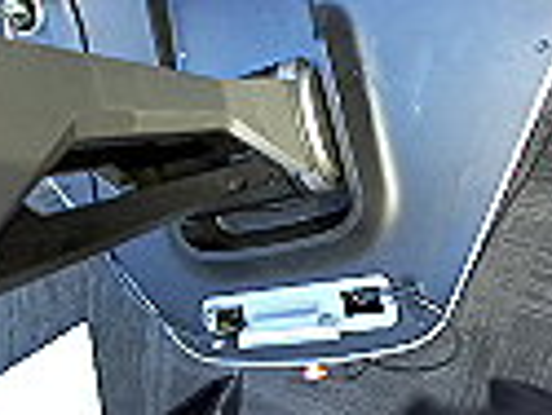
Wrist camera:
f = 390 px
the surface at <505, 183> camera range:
35 cm
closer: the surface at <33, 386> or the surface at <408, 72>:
the surface at <408, 72>
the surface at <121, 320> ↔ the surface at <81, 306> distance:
13 cm
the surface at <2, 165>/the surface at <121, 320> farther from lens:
the surface at <121, 320>
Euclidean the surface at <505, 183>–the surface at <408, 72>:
14 cm
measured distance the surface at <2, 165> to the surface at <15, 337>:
133 cm
